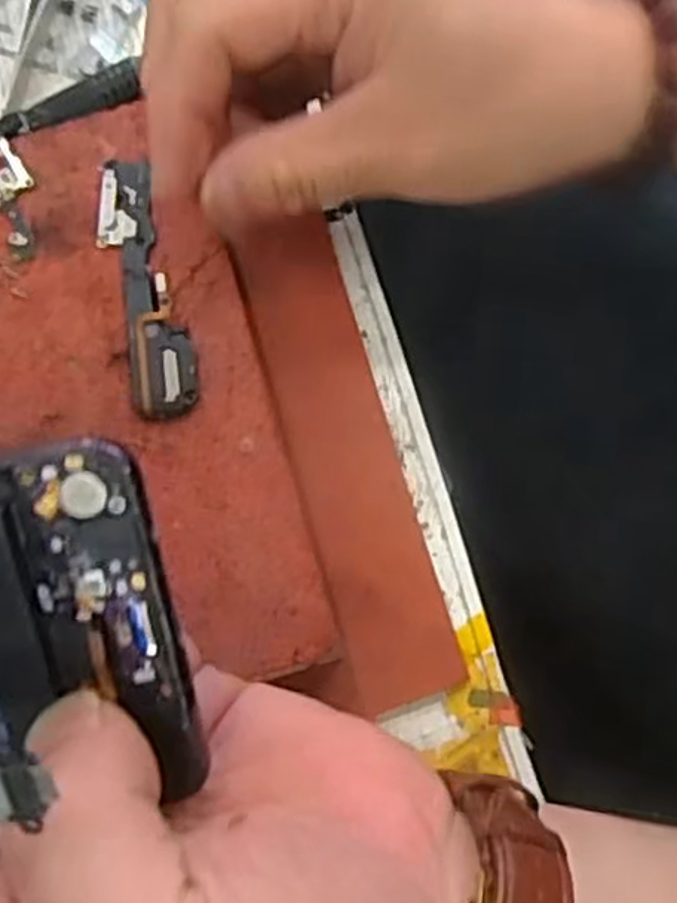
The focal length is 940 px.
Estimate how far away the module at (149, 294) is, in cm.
27.3
